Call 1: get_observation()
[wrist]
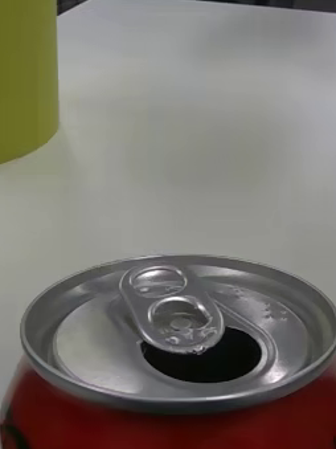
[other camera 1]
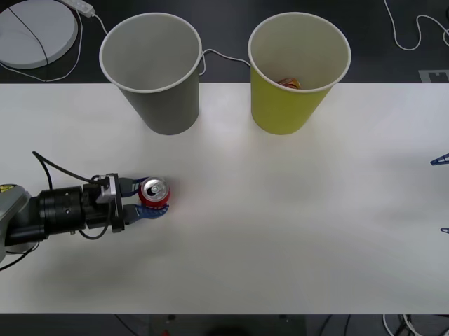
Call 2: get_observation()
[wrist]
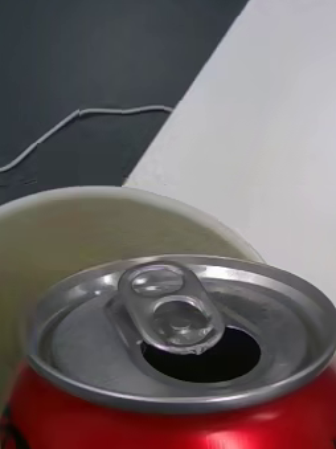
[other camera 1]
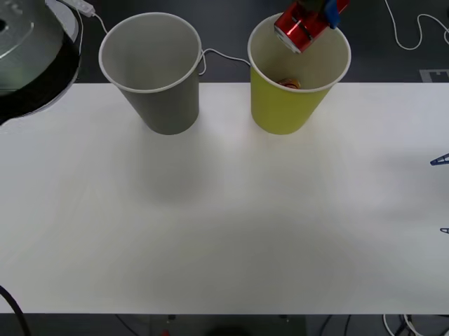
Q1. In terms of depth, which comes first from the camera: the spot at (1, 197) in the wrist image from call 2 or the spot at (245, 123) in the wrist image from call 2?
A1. spot at (245, 123) in the wrist image from call 2

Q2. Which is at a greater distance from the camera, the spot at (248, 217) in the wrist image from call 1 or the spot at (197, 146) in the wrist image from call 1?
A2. spot at (197, 146) in the wrist image from call 1

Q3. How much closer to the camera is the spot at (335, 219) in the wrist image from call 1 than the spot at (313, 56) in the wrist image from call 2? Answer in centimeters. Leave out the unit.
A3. 23.3

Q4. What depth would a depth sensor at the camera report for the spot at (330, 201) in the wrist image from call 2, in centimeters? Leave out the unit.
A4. 53.2

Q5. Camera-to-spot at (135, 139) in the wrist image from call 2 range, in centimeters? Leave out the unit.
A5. 138.7

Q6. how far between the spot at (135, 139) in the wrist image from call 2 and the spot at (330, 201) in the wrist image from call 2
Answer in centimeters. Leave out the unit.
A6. 91.1

